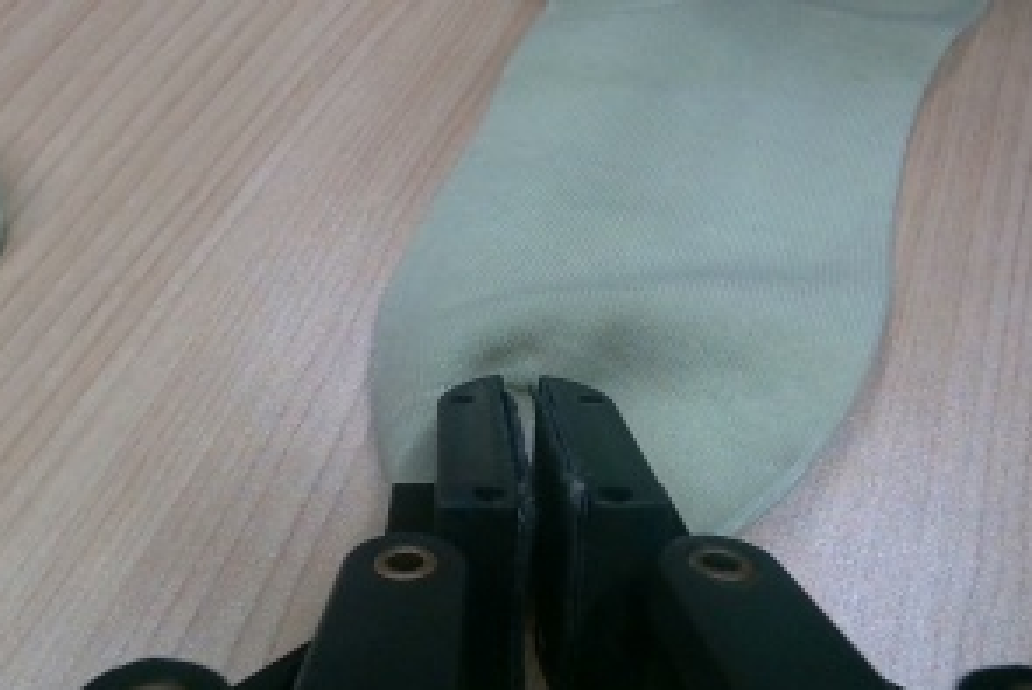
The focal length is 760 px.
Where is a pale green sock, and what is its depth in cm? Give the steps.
Pixel: (652, 253)
Opposite edges: (456, 169), (888, 301)
Apparent size = sqrt((888 - 456)**2 + (301 - 169)**2) = 452 px
Real size ~ 7.6 cm
Distance from the camera = focal length * real size / apparent size = 760 * 7.6 / 452 = 12.8 cm
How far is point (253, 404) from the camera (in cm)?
12.3
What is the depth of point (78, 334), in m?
0.13
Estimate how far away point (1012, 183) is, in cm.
13.9
